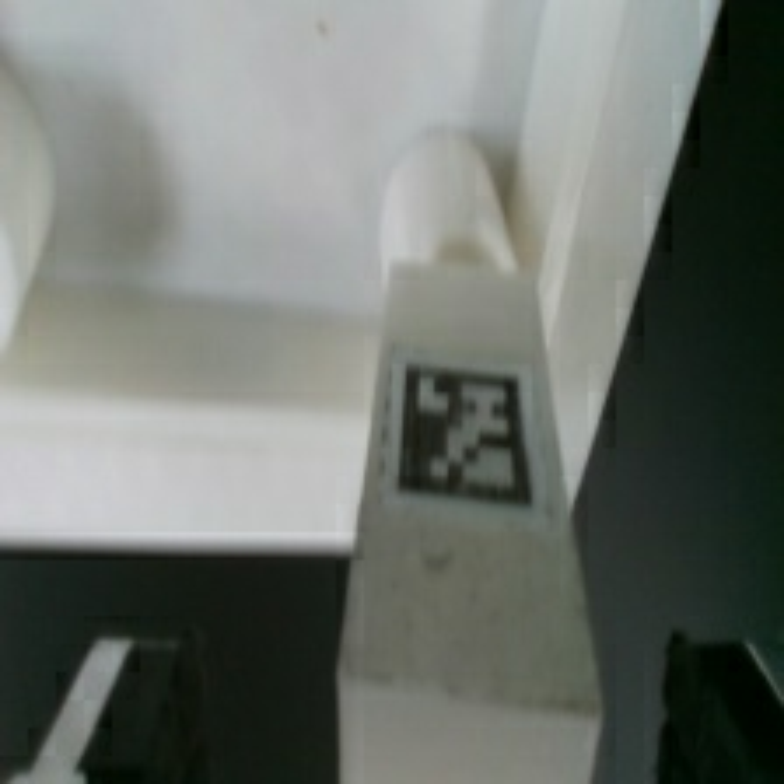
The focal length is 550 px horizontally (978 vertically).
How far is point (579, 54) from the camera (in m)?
0.120
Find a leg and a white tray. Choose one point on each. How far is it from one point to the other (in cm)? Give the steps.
Leg: at (456, 491), depth ≈ 8.4 cm
White tray: at (176, 351), depth ≈ 14.6 cm
Offset in the image plane ≈ 6.9 cm
Depth offset = 14.6 − 8.4 = 6.2 cm
Distance = √(offset in the image plane² + depth offset²) = √(6.9² + 6.2²) = 9.3 cm
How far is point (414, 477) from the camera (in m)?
0.085
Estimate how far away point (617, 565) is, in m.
0.225
